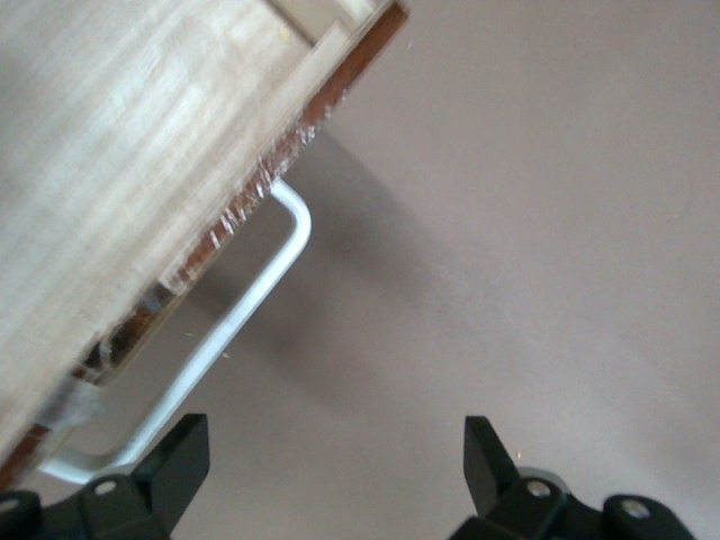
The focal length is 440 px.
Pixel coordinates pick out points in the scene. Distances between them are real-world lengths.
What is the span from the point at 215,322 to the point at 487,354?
25.3 centimetres

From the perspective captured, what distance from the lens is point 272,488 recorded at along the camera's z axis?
381 mm

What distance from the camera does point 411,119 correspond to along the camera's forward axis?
36.6 cm

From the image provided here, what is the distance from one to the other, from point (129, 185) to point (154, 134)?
3.0 centimetres

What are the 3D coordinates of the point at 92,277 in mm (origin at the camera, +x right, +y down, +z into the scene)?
(-147, 1, 234)

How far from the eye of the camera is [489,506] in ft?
0.388

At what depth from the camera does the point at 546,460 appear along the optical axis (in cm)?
46.3

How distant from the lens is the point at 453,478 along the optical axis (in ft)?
1.420

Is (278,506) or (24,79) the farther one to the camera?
(278,506)

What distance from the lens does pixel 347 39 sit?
7.24 inches

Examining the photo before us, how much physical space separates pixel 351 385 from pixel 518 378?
17.3cm

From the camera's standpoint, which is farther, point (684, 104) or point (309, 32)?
point (684, 104)

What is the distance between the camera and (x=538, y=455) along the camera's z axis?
45.9cm

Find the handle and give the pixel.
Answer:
[243,311]

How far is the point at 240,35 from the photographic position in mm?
235

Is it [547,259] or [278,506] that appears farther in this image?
[547,259]

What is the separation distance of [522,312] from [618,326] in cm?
12.4

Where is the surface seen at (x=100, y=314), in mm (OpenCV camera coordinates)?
(-125, 19, 206)
